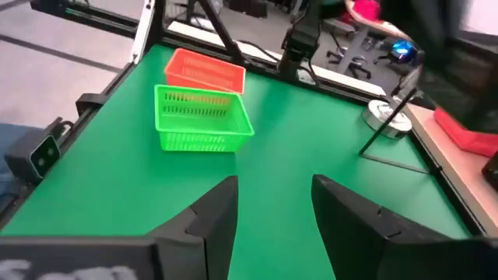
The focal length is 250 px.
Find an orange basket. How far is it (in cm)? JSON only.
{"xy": [194, 70], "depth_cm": 55.7}
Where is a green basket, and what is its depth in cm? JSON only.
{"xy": [203, 124], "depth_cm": 47.2}
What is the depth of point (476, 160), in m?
0.371
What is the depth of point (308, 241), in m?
0.360
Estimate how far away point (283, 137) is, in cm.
51.8
